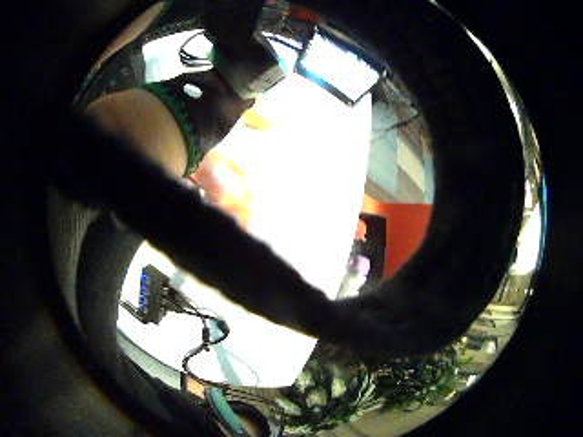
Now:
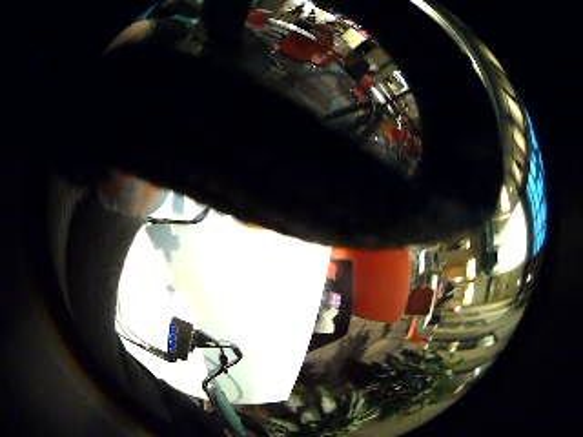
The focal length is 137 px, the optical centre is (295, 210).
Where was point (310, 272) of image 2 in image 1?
[337, 198]
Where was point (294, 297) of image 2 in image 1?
[312, 234]
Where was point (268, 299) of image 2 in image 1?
[272, 231]
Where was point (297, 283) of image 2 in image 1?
[318, 211]
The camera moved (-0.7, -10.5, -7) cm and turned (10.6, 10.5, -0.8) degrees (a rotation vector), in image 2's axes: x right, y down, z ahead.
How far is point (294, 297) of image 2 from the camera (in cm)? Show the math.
Match in image 1: (312, 234)
Lens distortion: too large to triangulate
Depth by eye ≈ 23.4 cm
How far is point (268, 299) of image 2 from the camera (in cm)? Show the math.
Match in image 1: (272, 231)
Lens distortion: too large to triangulate
Depth by eye ≈ 21.2 cm
